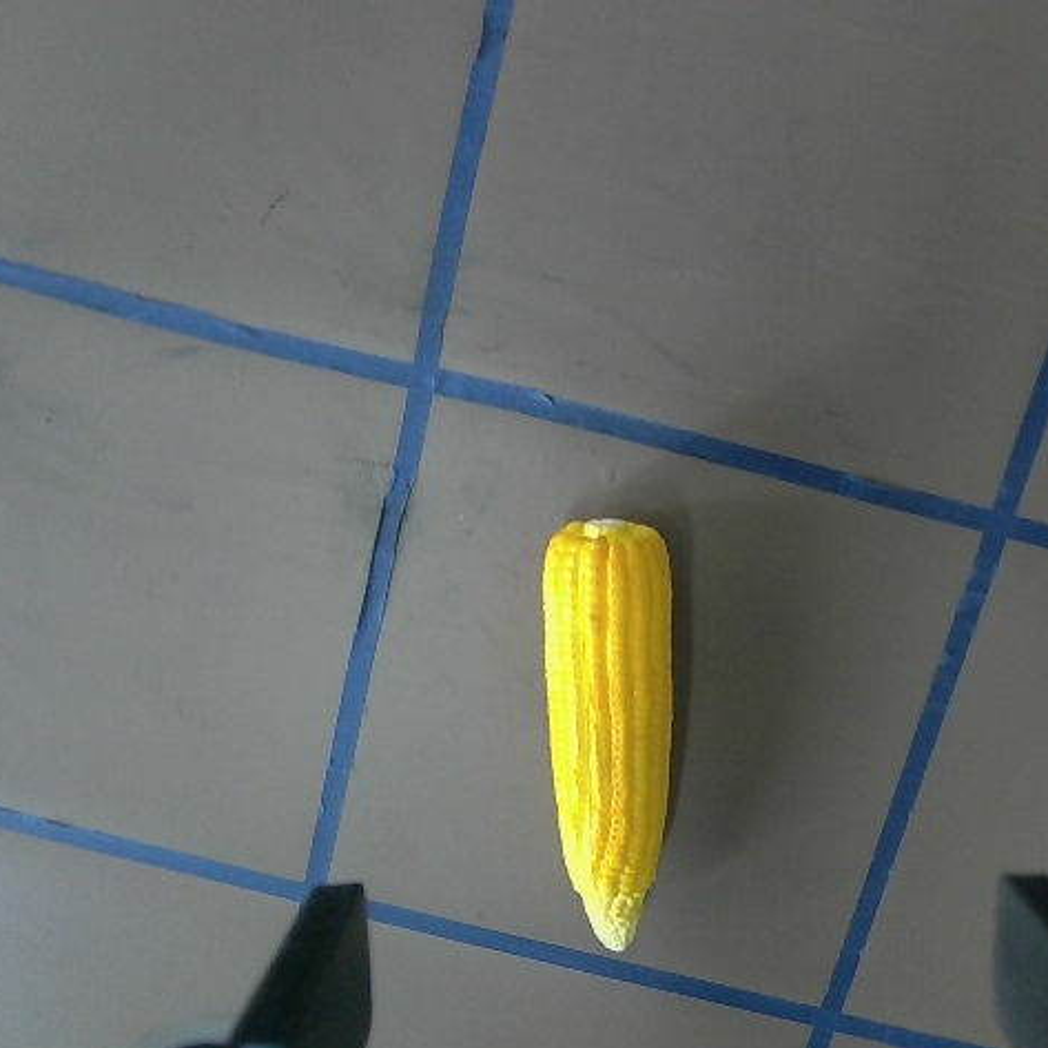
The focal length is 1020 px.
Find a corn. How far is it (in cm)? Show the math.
Position in the image: (603, 566)
Edge pixels: (550, 736), (670, 736)
Size in pixels = 670 - 550 = 120 px
Actual size ≈ 4.7 cm
Depth = focal length × actual size / size in pixels = 1020 × 4.7 / 120 = 40.0 cm
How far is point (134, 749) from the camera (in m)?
0.452
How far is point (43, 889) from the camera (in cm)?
46.8
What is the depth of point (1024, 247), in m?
0.394
